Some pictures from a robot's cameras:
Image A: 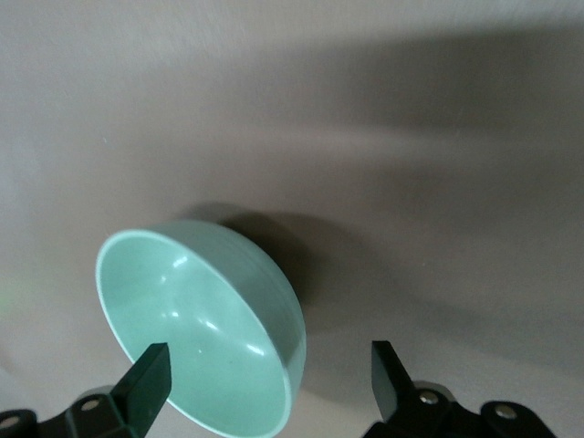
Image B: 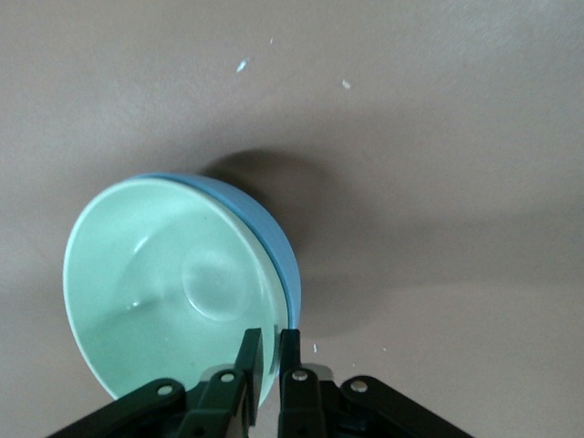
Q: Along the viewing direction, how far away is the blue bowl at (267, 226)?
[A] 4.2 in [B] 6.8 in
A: [B] 6.8 in
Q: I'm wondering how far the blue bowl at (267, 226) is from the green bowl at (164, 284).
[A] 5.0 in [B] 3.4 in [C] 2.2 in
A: [B] 3.4 in
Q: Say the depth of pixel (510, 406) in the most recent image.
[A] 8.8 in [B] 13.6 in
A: [A] 8.8 in
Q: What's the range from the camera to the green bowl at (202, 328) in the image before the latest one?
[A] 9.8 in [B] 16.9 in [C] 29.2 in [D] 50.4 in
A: [A] 9.8 in
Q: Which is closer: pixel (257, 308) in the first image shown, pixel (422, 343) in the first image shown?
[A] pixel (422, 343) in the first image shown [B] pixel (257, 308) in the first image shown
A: [B] pixel (257, 308) in the first image shown
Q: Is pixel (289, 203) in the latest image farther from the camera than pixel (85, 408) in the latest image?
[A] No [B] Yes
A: [A] No
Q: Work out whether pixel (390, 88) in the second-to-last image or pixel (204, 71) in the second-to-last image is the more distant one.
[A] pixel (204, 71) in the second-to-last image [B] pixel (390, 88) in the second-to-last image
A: [A] pixel (204, 71) in the second-to-last image
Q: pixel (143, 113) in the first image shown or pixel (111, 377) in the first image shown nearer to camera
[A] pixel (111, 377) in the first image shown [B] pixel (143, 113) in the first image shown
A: [B] pixel (143, 113) in the first image shown
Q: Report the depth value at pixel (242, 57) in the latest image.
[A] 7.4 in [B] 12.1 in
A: [A] 7.4 in
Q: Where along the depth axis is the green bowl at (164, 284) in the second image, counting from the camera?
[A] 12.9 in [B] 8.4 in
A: [B] 8.4 in
